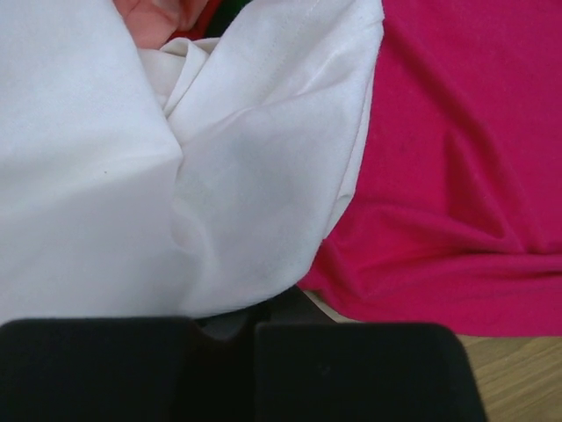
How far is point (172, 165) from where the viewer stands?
0.109 m

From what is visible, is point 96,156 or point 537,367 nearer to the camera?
point 96,156

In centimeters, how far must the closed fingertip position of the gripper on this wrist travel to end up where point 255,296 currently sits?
5.8

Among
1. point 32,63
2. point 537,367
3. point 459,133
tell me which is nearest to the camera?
point 32,63

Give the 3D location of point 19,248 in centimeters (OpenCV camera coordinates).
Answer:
(-7.5, 0.9, 9.6)

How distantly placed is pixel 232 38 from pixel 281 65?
0.024 m

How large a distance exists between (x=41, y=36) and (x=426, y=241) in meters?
0.218

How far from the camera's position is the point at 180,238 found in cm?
10.1

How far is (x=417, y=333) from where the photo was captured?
0.032 meters

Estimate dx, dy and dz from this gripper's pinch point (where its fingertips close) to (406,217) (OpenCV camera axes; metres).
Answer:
(0.084, -0.017, 0.068)

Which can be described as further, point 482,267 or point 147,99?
point 482,267

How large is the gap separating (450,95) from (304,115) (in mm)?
168

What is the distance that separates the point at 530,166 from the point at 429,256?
0.349ft

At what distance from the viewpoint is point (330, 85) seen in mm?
106

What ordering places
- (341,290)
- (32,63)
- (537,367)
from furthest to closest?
(537,367)
(341,290)
(32,63)

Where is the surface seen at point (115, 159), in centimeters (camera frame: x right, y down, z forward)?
(-5.2, -1.7, 10.6)

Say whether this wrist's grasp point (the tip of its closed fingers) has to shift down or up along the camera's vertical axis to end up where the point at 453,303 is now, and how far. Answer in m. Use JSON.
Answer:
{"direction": "down", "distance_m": 0.042}

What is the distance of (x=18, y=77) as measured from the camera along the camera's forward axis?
0.092 metres

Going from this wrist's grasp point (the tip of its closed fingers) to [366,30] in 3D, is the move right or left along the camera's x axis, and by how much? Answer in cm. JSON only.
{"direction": "right", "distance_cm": 3.3}

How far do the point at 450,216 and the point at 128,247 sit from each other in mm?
203

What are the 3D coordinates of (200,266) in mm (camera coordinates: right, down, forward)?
(-24, 15, 99)

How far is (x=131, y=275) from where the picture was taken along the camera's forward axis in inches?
3.88

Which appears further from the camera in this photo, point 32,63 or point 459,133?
point 459,133

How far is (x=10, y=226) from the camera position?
0.318ft

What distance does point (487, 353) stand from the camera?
0.788ft

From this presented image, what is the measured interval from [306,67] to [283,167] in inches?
1.46

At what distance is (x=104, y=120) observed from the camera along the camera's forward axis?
0.345 feet
